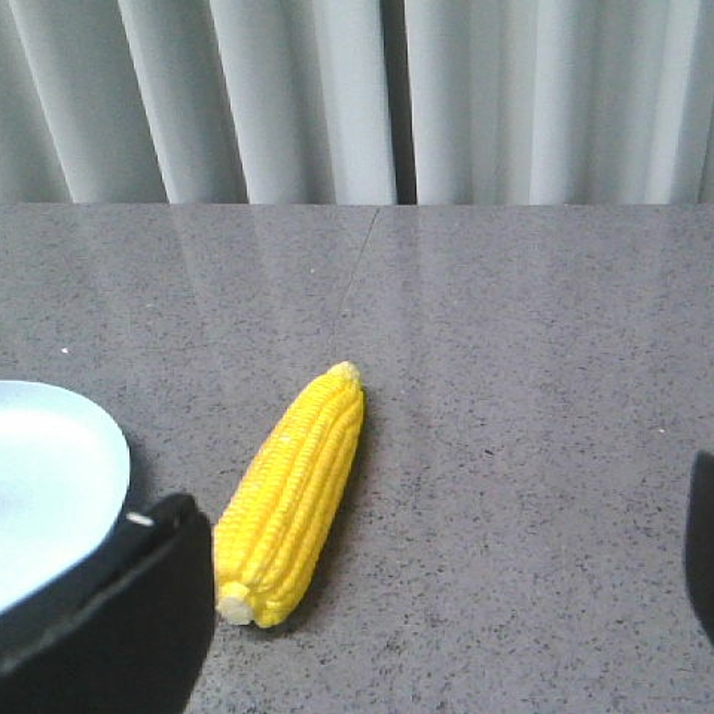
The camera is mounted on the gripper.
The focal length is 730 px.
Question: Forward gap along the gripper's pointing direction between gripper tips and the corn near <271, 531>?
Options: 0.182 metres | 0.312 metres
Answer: 0.182 metres

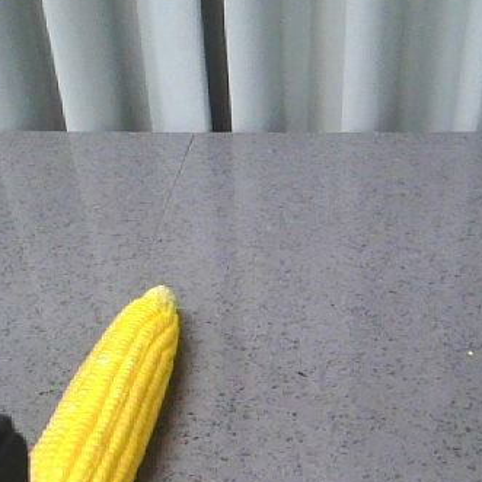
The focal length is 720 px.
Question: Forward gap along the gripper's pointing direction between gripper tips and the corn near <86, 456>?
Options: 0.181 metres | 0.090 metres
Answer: 0.181 metres

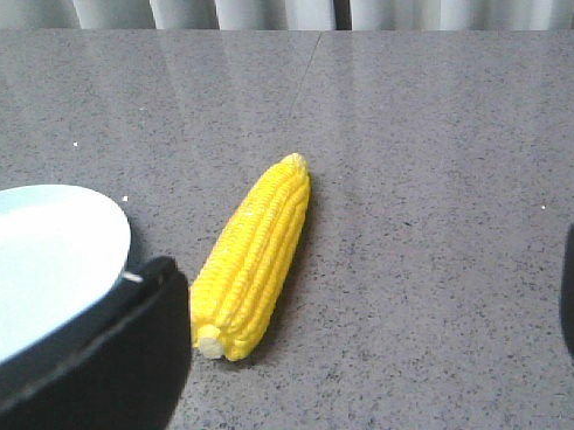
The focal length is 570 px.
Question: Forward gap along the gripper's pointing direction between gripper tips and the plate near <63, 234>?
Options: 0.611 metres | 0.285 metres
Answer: 0.285 metres

